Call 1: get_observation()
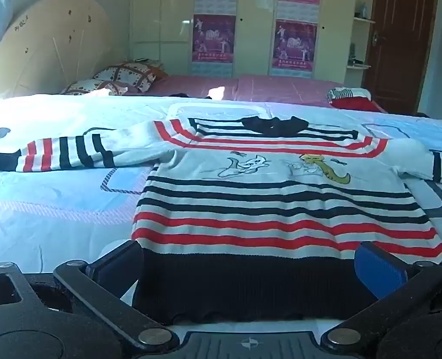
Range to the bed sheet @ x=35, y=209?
Estimated at 420mm.
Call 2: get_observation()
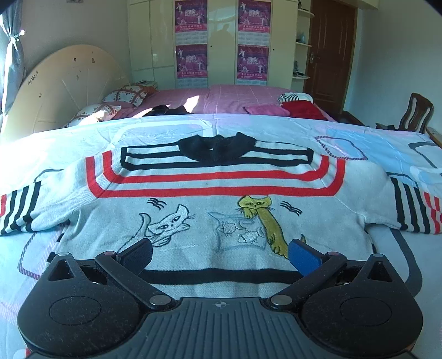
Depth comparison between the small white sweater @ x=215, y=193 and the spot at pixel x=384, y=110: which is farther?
The spot at pixel x=384, y=110 is deeper.
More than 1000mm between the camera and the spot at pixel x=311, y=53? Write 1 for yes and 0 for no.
1
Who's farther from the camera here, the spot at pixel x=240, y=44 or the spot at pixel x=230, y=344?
Farther: the spot at pixel x=240, y=44
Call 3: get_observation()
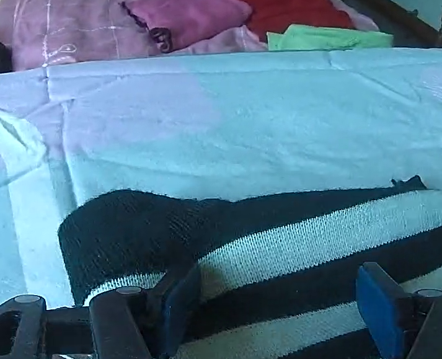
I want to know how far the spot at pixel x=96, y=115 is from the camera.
About 266mm.
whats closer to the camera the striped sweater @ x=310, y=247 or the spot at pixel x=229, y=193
The striped sweater @ x=310, y=247 sits closer.
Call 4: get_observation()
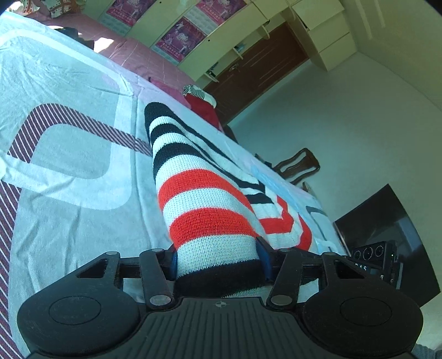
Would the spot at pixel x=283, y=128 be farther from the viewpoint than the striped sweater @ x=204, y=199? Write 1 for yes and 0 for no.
1
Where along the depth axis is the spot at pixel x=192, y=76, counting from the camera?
That's 2310mm.
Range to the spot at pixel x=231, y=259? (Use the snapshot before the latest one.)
About 143mm from the camera.
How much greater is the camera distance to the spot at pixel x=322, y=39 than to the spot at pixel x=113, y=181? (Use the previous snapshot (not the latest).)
The spot at pixel x=322, y=39 is 734mm farther back.
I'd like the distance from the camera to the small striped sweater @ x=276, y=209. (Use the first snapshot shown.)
450mm or so.
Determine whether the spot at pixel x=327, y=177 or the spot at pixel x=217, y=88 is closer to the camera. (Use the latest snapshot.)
That's the spot at pixel x=327, y=177.
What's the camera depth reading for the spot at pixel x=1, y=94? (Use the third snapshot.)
Maybe 275mm.
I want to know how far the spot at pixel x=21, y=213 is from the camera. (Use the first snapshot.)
That's 407mm.
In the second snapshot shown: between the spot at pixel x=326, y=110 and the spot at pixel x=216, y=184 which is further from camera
The spot at pixel x=326, y=110 is farther.
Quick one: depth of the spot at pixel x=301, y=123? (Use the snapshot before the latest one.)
Around 284mm.
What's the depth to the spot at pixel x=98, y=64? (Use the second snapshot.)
The spot at pixel x=98, y=64 sits about 1398mm away.
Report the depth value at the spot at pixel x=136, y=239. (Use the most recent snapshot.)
Depth: 148mm.
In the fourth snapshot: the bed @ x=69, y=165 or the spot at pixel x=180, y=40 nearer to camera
The bed @ x=69, y=165 is nearer the lens.
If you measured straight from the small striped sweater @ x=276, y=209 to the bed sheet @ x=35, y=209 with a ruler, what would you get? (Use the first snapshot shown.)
Close to 355mm.
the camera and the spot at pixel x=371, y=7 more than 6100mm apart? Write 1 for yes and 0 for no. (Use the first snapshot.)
0
